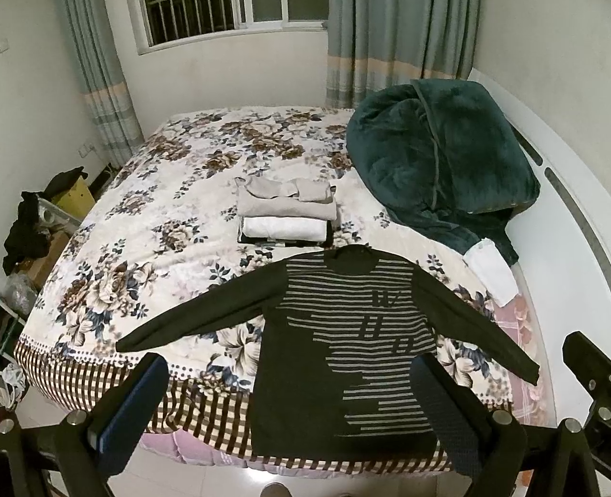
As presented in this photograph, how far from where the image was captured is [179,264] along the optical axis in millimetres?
837

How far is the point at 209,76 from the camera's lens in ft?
5.230

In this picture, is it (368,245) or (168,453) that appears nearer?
(168,453)

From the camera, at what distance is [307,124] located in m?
1.395

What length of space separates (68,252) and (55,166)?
1175 mm

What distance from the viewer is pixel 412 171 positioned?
3.193ft

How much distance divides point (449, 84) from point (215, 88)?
141.4 cm

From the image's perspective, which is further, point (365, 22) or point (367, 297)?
point (365, 22)

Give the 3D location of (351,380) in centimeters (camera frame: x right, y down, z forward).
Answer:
(11.1, 30.7, 62.8)

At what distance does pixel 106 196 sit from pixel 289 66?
126.3 cm

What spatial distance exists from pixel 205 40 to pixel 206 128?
2.185 feet

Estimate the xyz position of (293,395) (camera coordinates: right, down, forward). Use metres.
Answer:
(-0.023, 0.332, 0.603)

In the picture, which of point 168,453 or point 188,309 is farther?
point 188,309

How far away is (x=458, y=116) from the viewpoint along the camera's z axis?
939 millimetres

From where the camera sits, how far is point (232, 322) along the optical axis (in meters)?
0.717

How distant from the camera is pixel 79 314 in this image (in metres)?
0.698

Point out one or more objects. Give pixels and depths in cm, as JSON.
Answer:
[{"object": "dark striped long-sleeved sweater", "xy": [348, 355], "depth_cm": 67.2}]

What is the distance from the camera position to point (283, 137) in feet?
4.317
